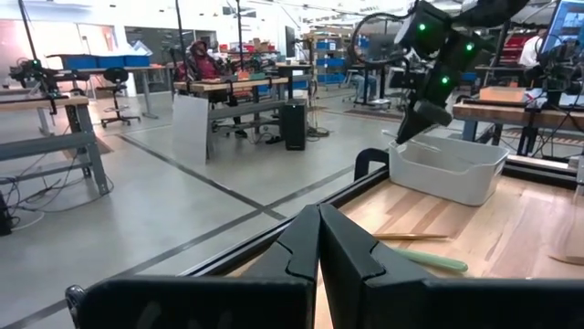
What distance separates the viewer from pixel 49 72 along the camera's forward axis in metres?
2.500

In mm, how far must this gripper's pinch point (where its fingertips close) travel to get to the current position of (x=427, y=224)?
423

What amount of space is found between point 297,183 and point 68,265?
5.974 feet

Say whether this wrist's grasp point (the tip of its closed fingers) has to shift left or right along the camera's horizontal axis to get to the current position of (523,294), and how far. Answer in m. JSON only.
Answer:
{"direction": "right", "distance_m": 0.018}

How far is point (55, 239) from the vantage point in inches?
79.00

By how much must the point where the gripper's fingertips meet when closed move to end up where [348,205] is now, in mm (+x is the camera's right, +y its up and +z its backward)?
(89, -50, -430)

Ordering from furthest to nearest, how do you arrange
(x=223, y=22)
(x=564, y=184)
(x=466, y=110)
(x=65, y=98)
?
(x=223, y=22) → (x=65, y=98) → (x=466, y=110) → (x=564, y=184)

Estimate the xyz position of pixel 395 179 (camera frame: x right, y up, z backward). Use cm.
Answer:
(21.3, -2.6, -61.9)

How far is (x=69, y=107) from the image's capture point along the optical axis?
2.570m

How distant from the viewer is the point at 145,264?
1753 mm

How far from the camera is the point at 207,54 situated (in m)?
3.596

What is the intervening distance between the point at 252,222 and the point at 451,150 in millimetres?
1751

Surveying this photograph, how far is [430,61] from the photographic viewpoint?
49.9cm

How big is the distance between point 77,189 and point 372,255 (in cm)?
342.2

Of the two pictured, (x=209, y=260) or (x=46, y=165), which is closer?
(x=209, y=260)

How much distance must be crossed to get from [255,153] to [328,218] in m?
3.718

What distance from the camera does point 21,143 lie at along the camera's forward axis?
7.285 feet

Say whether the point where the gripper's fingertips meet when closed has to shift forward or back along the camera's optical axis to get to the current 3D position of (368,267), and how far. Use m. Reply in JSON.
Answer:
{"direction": "back", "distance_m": 0.048}

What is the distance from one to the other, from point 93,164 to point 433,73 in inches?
118.59

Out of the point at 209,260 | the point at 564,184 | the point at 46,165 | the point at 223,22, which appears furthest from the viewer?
the point at 223,22

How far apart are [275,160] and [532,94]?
250.9 cm

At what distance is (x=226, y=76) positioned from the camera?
3.647 m

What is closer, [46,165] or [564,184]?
[564,184]

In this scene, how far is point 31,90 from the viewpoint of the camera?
7.916ft

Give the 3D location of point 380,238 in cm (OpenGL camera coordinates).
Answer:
(12.7, -10.4, -43.6)

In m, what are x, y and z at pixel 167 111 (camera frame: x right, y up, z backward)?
(-2.390, 1.064, -5.571)

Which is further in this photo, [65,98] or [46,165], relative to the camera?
[46,165]
